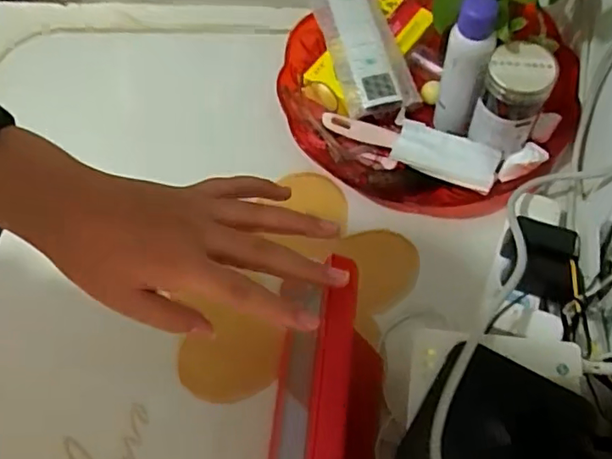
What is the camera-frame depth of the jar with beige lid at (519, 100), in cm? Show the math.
Opposite edges: (536, 44), (485, 145)
Physical size across the view: about 11.5 cm
Apparent size = sqrt((536 - 485)^2 + (145 - 44)^2) = 113 px
Focal length: about 550 px
Depth = focal length * physical size / apparent size = 550 * 11.5 / 113 = 56.0 cm
